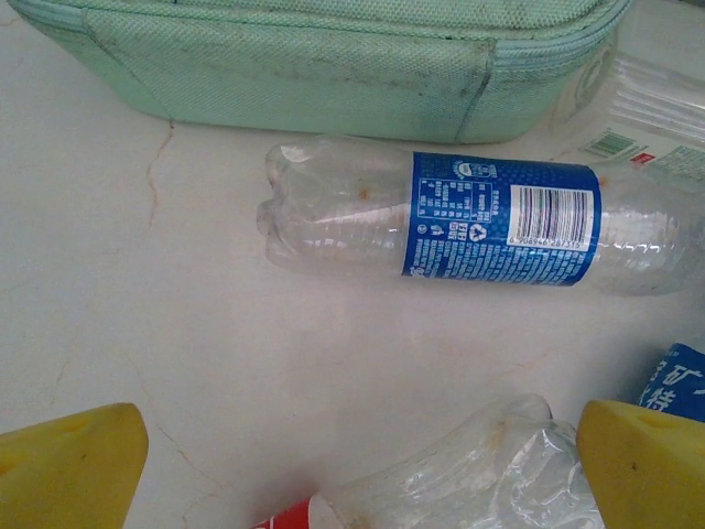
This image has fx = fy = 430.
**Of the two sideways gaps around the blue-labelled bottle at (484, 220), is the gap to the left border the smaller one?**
no

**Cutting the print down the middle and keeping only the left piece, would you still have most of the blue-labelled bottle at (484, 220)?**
no

